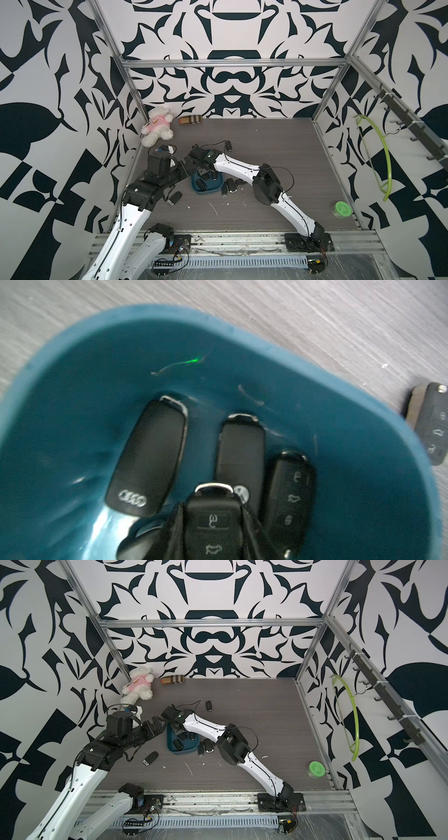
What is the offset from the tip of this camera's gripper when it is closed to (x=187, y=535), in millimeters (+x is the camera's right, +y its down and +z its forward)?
(-15, -1, -22)

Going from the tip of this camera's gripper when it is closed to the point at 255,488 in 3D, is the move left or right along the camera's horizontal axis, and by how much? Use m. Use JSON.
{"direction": "right", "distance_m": 0.022}

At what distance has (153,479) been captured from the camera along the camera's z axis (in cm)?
8.8

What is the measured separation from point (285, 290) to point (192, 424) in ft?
0.424

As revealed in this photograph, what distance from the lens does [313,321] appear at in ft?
0.435

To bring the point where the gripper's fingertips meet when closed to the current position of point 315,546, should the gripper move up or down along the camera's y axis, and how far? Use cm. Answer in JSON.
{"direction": "down", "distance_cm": 2.6}

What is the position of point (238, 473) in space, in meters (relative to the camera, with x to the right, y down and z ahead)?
(0.012, 0.030, 0.095)

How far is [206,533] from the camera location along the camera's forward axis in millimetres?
73

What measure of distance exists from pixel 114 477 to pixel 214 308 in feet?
0.420

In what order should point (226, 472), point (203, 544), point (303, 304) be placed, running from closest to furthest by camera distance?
point (203, 544), point (226, 472), point (303, 304)

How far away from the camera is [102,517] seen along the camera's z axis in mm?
97

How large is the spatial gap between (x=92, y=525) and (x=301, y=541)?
0.132 metres

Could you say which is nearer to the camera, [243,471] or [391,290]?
[243,471]

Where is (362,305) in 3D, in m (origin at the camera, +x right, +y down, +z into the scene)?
(0.129, -0.096, 0.139)

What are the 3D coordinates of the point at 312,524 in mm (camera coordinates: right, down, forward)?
(65, 66, 106)

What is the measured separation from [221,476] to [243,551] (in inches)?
1.37

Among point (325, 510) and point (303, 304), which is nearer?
point (325, 510)

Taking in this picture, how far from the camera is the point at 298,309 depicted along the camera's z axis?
0.131m

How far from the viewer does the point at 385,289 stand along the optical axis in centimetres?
14.3

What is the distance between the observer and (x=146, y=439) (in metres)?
0.089

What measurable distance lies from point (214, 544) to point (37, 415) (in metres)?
0.083

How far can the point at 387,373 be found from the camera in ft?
0.457

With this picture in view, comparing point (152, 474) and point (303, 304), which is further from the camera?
point (303, 304)

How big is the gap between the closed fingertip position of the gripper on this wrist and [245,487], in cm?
2.0

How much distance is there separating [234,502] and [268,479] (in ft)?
0.120

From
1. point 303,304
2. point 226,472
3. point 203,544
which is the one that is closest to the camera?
point 203,544

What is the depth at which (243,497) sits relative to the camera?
0.095 meters
